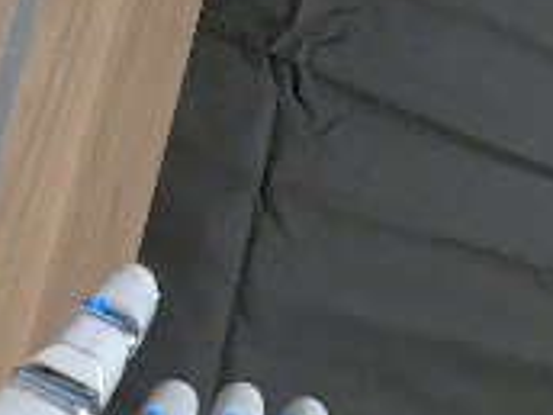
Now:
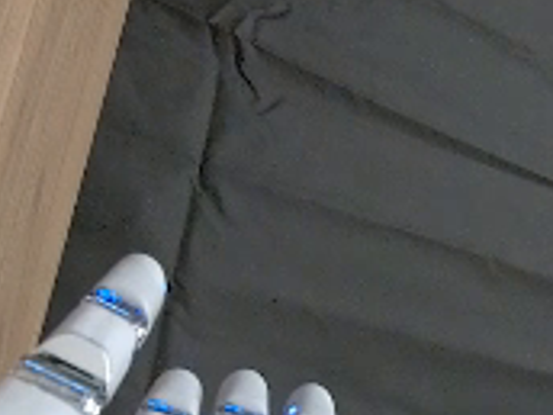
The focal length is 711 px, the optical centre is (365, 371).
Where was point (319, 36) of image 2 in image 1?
[372, 59]
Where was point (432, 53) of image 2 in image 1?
[482, 69]
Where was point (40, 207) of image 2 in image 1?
[116, 220]
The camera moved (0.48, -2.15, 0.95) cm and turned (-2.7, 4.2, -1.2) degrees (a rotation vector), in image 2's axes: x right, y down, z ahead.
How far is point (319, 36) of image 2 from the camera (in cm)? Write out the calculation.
In image 1: (372, 59)
Lens distortion: small, but non-square pixels can throw off triangulation
Depth ≈ 61.8 cm
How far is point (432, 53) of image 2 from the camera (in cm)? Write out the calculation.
In image 1: (482, 69)
Lens distortion: small, but non-square pixels can throw off triangulation
Depth ≈ 65.4 cm
